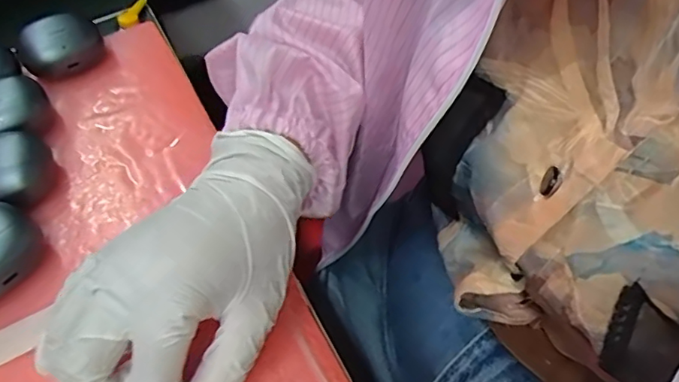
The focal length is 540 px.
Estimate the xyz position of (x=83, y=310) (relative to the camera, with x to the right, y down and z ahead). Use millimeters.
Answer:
(-106, 49, 218)

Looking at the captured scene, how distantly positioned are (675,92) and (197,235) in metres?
0.18

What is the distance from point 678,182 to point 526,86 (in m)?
0.06

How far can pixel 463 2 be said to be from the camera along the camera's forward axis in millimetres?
219

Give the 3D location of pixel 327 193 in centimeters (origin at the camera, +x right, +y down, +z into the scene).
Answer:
(-0.7, 0.1, 30.2)

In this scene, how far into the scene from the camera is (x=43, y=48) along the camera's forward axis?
368mm

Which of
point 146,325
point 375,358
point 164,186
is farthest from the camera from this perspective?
point 375,358

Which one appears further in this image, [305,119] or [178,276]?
[305,119]

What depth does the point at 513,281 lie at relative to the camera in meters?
0.24

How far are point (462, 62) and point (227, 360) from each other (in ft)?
0.52

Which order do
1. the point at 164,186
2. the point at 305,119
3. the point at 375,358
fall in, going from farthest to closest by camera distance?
1. the point at 375,358
2. the point at 164,186
3. the point at 305,119

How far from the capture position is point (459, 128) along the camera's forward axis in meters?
0.23

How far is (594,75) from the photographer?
187mm

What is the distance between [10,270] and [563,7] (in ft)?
0.92

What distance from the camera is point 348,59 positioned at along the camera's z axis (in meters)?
0.31

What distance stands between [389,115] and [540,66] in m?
0.13

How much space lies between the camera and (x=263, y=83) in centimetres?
27.2

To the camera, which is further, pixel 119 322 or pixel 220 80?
pixel 220 80

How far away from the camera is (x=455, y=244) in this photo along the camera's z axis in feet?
0.92

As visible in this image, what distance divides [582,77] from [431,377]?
20.2 cm

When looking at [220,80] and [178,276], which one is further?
[220,80]

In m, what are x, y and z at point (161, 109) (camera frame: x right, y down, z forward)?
(-0.124, -0.056, 0.369)

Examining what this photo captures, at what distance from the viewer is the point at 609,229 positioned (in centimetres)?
17.6
